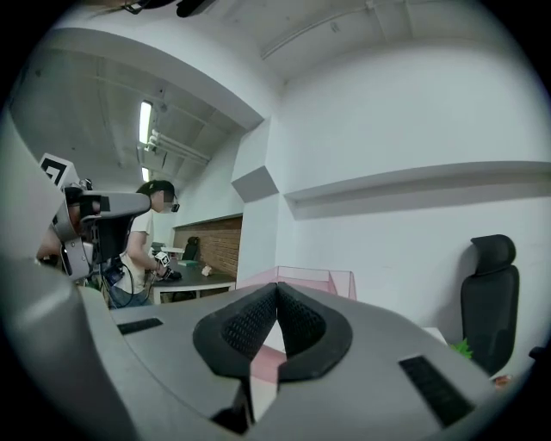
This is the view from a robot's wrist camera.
**Tell me the distance from the viewpoint to pixel (381,162).**
Its depth is about 49.9 centimetres.

**what's the real distance pixel (329,268) to the organizer seen at (312,277)**
It comes to 26.5 centimetres.

**Camera-to-pixel (164,296) range?**
Maybe 170.4 centimetres.

**I want to know how far the organizer seen at (312,277) is from the camera.**
Somewhere near 51.9 centimetres.

**Are the camera and pixel (200,168) separated by more than 630 centimetres? (yes/no)**
No.

**Determine the additional camera distance of pixel (223,151) over pixel (272,183).**
Around 124.7 centimetres, I think.

**Tell me the distance from the camera to pixel (314,136).**
I'd estimate 79.6 centimetres.

**What depth does the camera see pixel (329,268) at?**
The camera is 72.1 centimetres from pixel (329,268).

